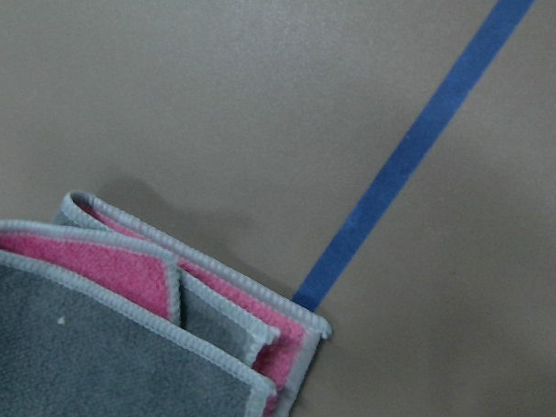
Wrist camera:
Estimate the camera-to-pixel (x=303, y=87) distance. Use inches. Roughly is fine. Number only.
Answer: 7
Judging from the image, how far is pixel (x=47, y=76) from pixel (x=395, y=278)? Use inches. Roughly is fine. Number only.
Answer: 7
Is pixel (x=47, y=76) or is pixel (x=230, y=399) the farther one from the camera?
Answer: pixel (x=47, y=76)
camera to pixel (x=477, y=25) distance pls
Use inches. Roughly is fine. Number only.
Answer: 6
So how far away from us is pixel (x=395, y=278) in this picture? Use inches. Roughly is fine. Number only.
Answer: 6
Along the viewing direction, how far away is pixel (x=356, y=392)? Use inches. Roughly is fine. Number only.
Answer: 6
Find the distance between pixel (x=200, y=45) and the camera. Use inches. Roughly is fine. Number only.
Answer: 7
